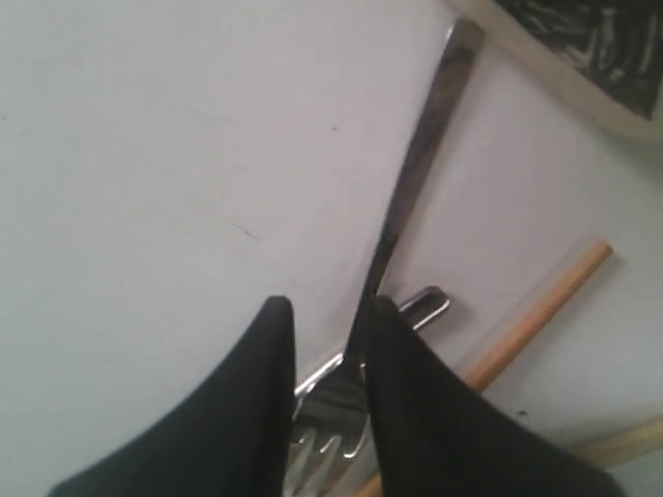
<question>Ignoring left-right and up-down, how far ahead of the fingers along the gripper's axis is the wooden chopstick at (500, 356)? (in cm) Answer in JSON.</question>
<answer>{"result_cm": 4.0}</answer>
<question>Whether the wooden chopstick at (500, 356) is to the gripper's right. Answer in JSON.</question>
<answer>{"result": true}</answer>
